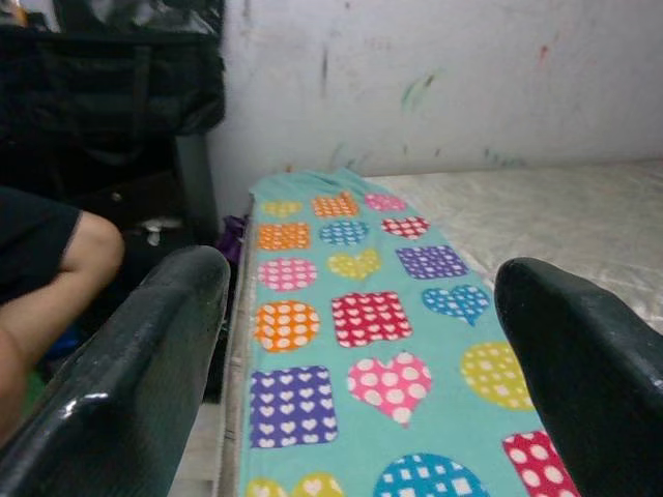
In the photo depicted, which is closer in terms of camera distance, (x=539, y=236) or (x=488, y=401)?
(x=488, y=401)

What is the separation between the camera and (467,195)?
4.054 ft

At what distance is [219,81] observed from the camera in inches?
38.23

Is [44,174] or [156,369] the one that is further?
[44,174]

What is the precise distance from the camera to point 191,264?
87 mm

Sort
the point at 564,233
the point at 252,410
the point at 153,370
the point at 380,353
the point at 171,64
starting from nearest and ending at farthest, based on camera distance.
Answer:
the point at 153,370 < the point at 252,410 < the point at 380,353 < the point at 171,64 < the point at 564,233

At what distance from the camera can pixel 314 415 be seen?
20.93 inches

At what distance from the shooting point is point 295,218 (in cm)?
105.7

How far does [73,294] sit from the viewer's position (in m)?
0.740

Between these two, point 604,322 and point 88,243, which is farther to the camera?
point 88,243

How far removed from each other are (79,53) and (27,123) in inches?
7.45

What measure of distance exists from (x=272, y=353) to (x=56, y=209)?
1.574ft

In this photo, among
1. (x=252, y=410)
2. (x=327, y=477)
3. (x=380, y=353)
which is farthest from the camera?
(x=380, y=353)

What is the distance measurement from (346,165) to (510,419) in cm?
102.2

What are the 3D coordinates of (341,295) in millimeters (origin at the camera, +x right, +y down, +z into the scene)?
(7, 90, 769)

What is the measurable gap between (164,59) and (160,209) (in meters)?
0.337

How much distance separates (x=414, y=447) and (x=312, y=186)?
0.871 meters

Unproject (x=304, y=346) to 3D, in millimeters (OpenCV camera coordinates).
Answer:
(-51, 154, 650)

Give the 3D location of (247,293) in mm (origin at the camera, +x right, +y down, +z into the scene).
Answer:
(-166, 87, 777)

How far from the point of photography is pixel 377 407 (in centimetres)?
54.4

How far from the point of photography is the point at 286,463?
0.471 meters

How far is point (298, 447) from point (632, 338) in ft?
1.599

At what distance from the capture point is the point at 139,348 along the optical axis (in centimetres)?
6.1
